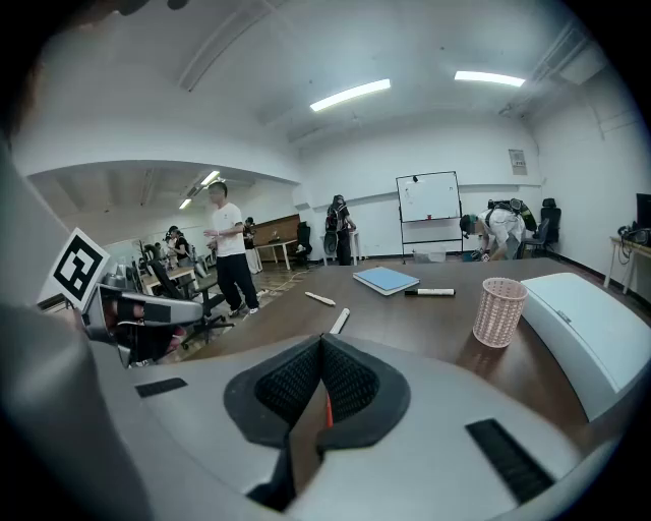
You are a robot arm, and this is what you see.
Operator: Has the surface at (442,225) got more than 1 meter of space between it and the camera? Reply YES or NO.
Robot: YES
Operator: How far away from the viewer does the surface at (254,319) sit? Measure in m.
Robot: 0.41
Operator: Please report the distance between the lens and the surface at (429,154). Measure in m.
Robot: 2.38
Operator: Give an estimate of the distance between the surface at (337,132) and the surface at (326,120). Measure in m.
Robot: 0.45
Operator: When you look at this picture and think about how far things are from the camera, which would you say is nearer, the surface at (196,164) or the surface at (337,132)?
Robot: surface at (196,164)
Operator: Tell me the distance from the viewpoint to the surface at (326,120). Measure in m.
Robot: 2.65
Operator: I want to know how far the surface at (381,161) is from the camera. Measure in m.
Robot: 2.84
